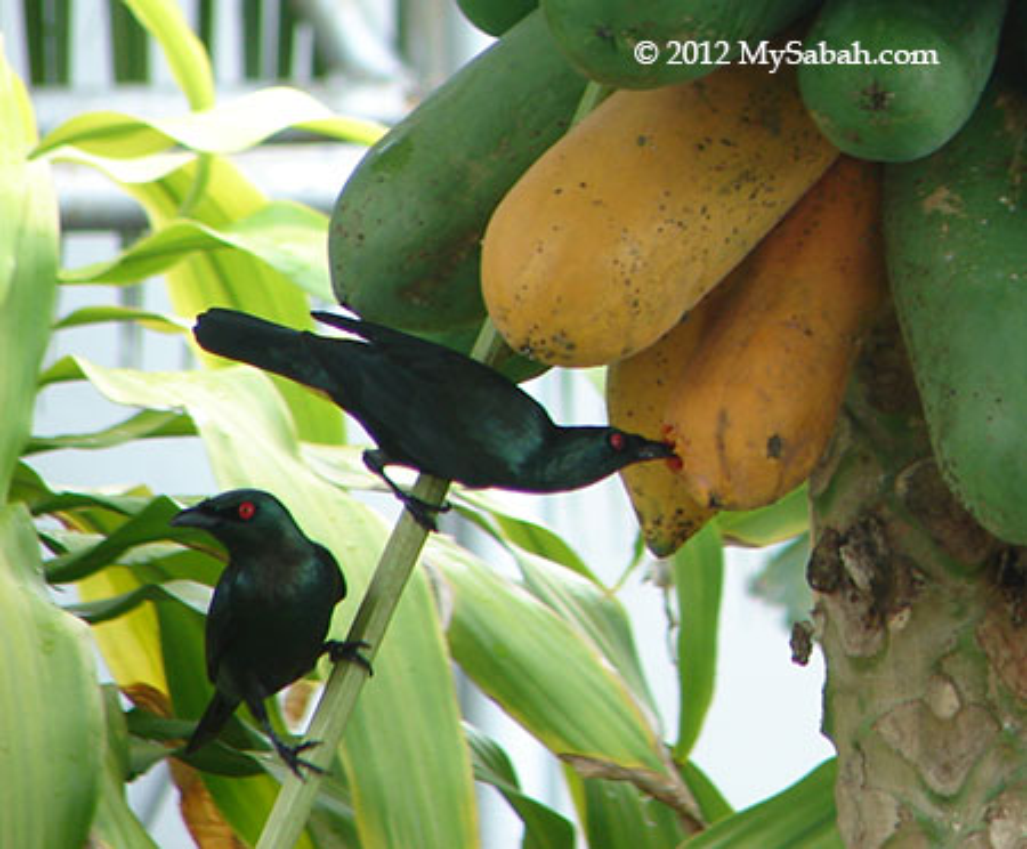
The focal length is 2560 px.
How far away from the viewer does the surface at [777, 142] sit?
110.2 cm
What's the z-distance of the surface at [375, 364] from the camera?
109.1 cm
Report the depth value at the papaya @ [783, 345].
108.8 cm
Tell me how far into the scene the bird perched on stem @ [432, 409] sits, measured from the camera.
107.9 cm
